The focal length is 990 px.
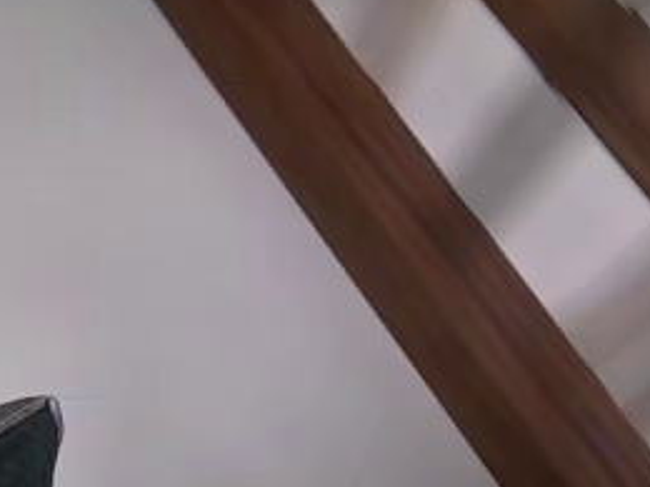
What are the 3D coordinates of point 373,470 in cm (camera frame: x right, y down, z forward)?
(1.1, 5.0, 21.4)

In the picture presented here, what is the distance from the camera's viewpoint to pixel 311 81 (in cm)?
24.9

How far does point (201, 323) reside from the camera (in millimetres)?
219

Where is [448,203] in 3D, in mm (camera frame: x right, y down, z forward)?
(29, -9, 240)

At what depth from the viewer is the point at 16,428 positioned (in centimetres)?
8.7

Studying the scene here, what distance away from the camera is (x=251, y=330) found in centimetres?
22.3

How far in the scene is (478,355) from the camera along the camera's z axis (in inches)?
8.94

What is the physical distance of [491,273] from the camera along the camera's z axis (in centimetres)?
23.4

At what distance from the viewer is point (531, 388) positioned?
8.82 inches

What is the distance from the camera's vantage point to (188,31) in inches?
10.35

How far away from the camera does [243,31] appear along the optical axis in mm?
254
